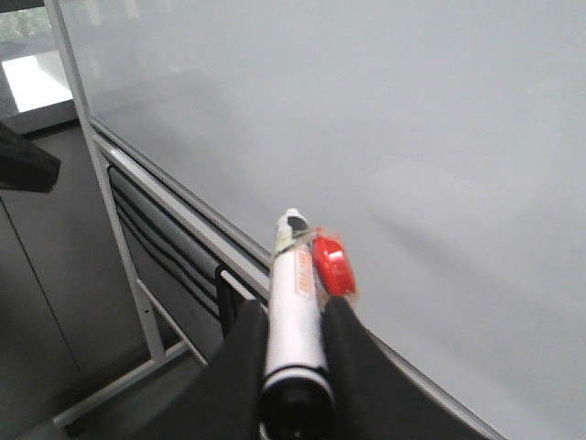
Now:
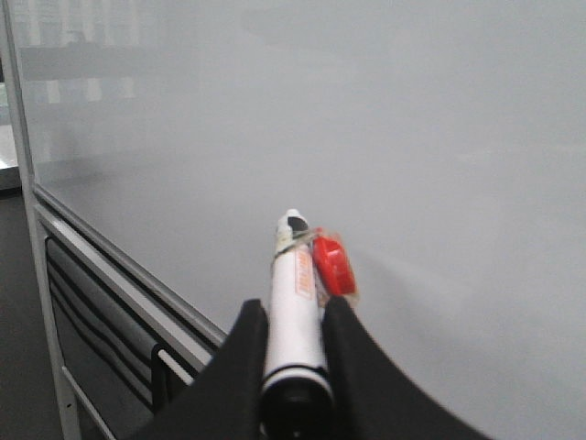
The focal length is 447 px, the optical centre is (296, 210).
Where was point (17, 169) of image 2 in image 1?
[72, 102]
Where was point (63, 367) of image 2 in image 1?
[138, 279]
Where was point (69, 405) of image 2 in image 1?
[146, 311]
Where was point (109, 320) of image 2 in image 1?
[173, 242]
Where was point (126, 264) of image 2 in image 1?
[183, 193]
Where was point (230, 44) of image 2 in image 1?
out of view
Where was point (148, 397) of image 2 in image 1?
[215, 310]
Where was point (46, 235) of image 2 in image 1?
[107, 163]
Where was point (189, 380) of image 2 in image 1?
[250, 298]
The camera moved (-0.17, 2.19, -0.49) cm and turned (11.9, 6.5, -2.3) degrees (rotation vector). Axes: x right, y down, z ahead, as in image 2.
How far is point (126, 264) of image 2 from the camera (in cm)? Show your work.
Same point in image 1: (183, 193)
Lens distortion: small
With the camera's turn undone = (183, 193) rotated by (-11.9, -6.5, 2.3) degrees = (124, 282)
Disparity in y = 282 - 264 = 18 px
Pixels from centre = 282 - 210 = 72 px
Depth = (focal length · move down - pixels from centre · move ahead) / disparity = (447 · 2.19 - 72 · (-0.49)) / 18 = (978.93 - (-35.28)) / 18 = 1014.21 / 18 = 56.3 cm
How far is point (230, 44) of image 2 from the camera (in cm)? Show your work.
Same point in image 1: out of view, so can't triangulate
Depth by eye ≈ 33.7 cm
